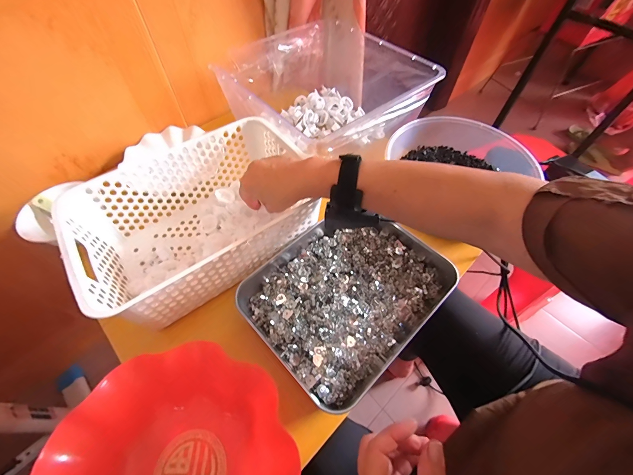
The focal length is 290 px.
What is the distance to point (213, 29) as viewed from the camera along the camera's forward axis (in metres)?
0.54

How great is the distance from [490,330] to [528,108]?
151.5 centimetres

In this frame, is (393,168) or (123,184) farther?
(123,184)

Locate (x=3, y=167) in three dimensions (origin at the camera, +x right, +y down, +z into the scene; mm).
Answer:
(-509, -113, 464)

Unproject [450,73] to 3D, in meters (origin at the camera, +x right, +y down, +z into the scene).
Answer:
(0.703, -0.856, 1.490)

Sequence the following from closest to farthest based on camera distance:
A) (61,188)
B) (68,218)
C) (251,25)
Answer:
(68,218), (61,188), (251,25)

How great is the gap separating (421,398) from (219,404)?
0.66 m

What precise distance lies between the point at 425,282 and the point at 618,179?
1.45 meters

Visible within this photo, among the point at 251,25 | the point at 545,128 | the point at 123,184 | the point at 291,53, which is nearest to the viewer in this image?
the point at 123,184

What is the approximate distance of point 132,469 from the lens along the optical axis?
294mm

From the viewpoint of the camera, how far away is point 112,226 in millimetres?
431

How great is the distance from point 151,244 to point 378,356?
1.249ft

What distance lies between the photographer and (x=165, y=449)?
31.0cm

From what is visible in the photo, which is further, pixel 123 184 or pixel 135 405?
pixel 123 184

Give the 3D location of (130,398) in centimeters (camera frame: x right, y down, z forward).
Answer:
(-19.4, 16.8, 29.8)

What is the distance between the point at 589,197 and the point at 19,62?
673mm

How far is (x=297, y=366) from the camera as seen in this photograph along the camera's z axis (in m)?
0.34

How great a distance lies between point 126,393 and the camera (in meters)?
0.29

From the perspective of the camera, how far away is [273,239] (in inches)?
15.26

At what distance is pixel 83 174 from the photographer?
0.54 m

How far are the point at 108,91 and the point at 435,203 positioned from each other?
1.835 feet

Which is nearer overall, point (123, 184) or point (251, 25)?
point (123, 184)

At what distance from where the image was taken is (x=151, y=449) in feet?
1.00
